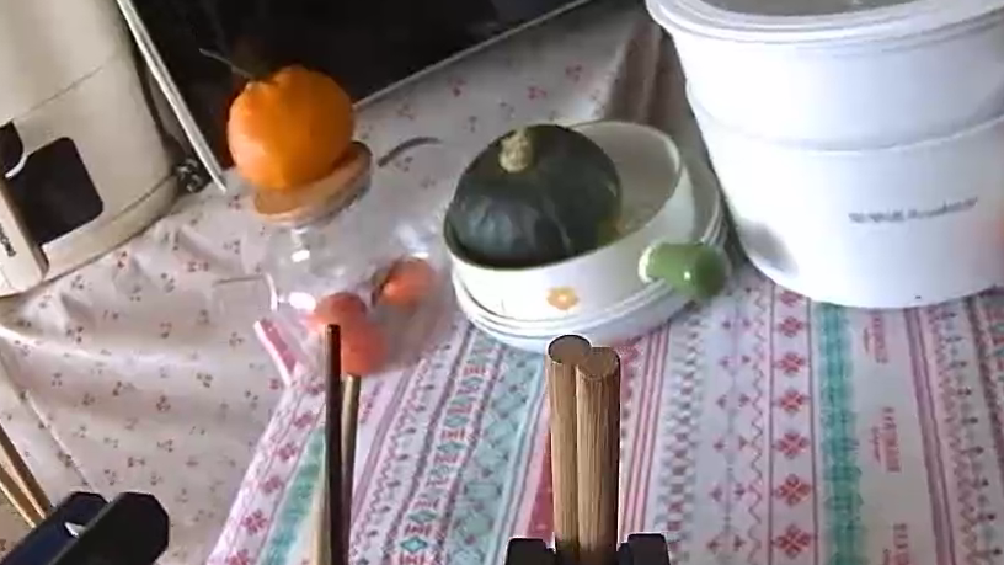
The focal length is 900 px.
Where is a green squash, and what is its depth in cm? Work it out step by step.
Location: (537, 196)
Opposite edges: (454, 196), (620, 196)
Size in pixels = 620 − 454 = 166 px
Physical size ≈ 9.8 cm
Distance from the camera = focal length × physical size ÷ size in pixels = 900 × 9.8 ÷ 166 = 53.1 cm
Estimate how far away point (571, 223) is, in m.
0.51
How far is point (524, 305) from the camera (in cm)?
50.8
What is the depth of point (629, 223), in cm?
53.3
